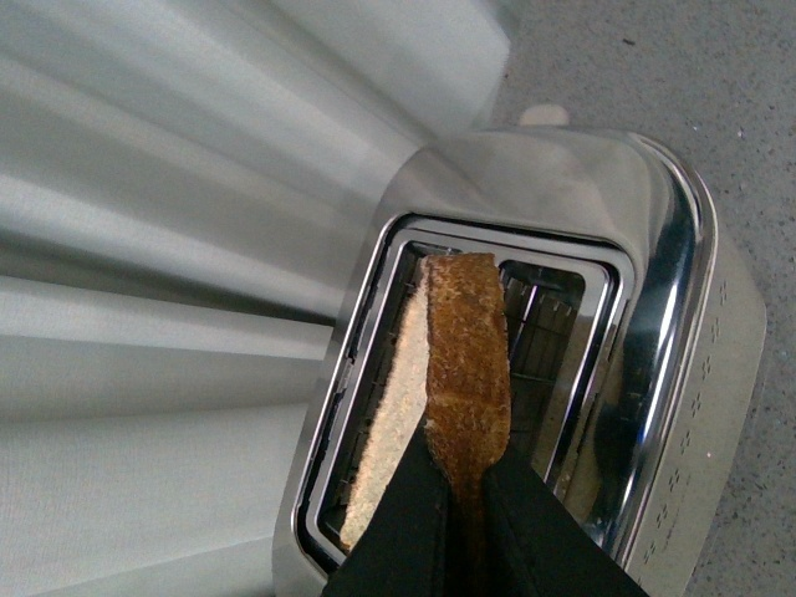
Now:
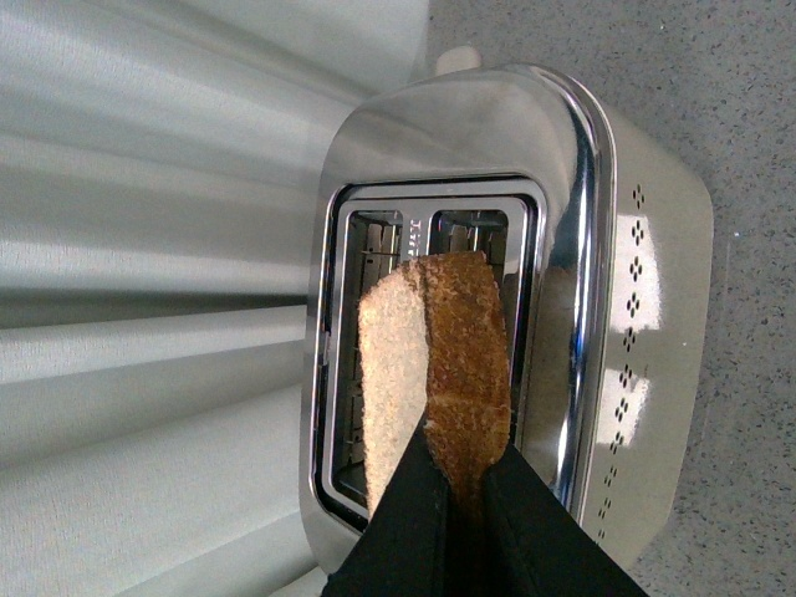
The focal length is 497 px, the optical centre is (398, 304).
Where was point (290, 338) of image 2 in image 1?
[295, 355]
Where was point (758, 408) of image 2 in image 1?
[778, 542]
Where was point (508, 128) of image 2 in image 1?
[604, 192]
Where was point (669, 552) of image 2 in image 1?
out of view
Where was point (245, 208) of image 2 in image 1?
[283, 213]
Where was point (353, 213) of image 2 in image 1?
[408, 243]
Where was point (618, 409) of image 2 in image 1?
[659, 516]
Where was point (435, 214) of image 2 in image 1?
[501, 263]
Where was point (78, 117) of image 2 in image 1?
[146, 84]
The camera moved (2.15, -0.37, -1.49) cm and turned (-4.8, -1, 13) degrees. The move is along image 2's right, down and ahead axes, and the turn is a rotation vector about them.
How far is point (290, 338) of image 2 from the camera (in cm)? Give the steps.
Same point in image 1: (295, 355)
Lens distortion: small
With the camera's turn undone = (295, 355) rotated by (4.8, 1, -13) degrees = (314, 334)
Disparity in x = 314 - 290 = 24 px
Pixels from centre = 314 - 398 = -84 px
Depth = (focal length × move right - pixels from centre × move ahead) / disparity = (497 × 2.15 - (-84) × (-1.49)) / 24 = (1068.55 - 125.16) / 24 = 943.39 / 24 = 39.3 cm
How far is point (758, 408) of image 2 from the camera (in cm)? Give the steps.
Same point in image 1: (778, 542)
Lens distortion: small
With the camera's turn undone = (778, 542) rotated by (4.8, 1, -13) degrees = (820, 406)
Disparity in x = 820 - 758 = 62 px
Pixels from centre = 820 - 398 = 422 px
Depth = (focal length × move right - pixels from centre × move ahead) / disparity = (497 × 2.15 - 422 × (-1.49)) / 62 = (1068.55 - (-628.78)) / 62 = 1697.33 / 62 = 27.4 cm
